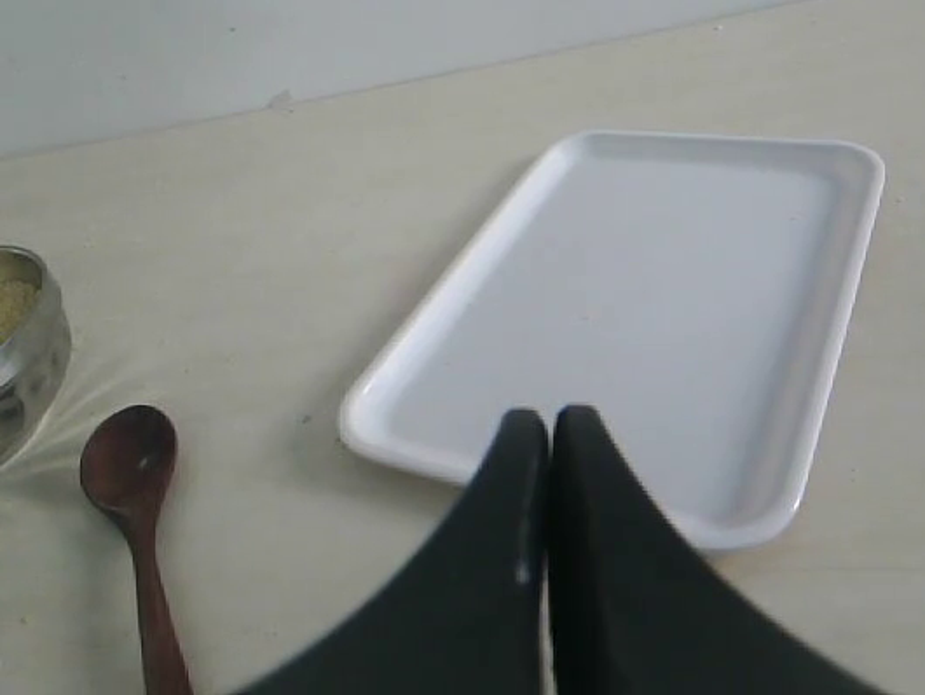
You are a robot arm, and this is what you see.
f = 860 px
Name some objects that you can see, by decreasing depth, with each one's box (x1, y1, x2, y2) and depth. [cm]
white plastic tray: [340, 133, 883, 550]; 41.0 cm
brown wooden spoon: [80, 405, 192, 695]; 37.7 cm

